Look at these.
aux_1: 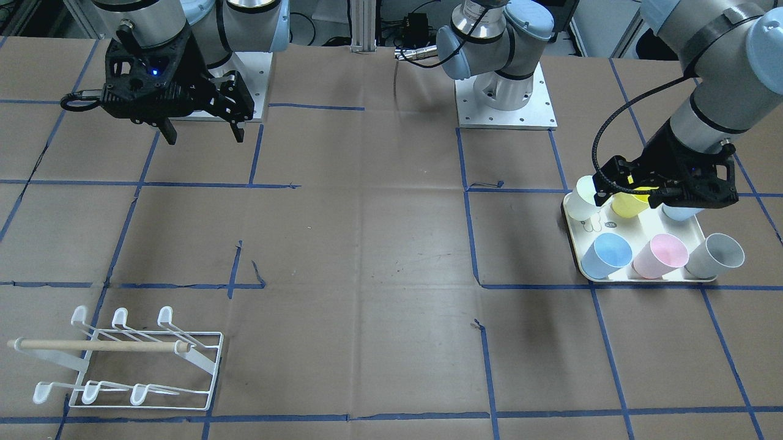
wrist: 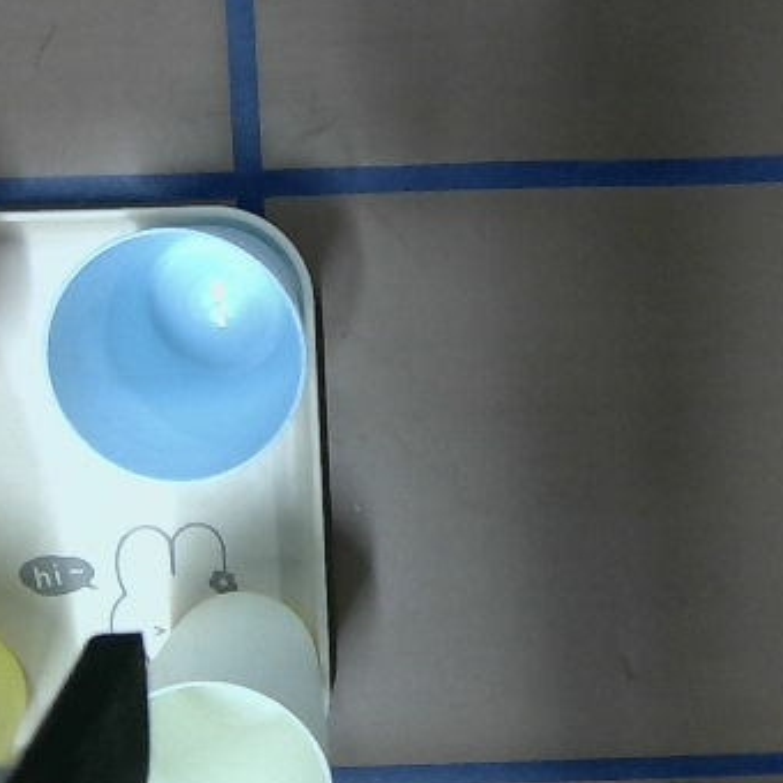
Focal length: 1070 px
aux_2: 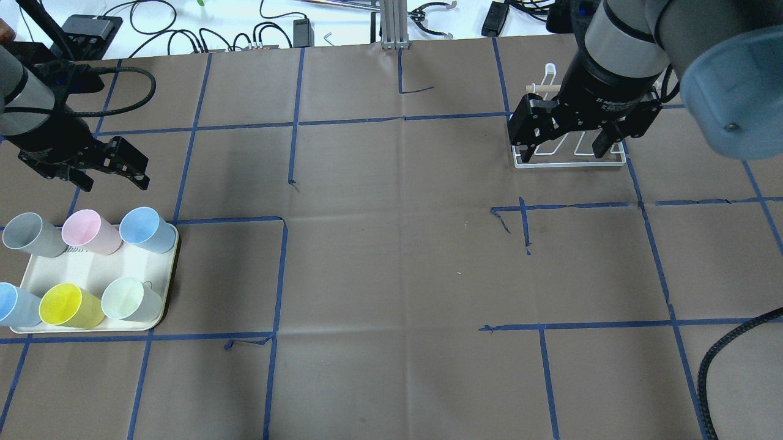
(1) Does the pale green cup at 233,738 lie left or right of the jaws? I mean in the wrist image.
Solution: In the photo, the pale green cup at 233,738 is found to the left of the gripper.
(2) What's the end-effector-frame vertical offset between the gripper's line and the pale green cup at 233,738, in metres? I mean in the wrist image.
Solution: The up/down offset of the pale green cup at 233,738 from the tool axis, in the gripper's own frame, is 0.152m down.
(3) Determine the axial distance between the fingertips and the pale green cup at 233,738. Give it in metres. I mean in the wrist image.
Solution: The fingertips would draw level with the pale green cup at 233,738 after a forward move of 0.237m.
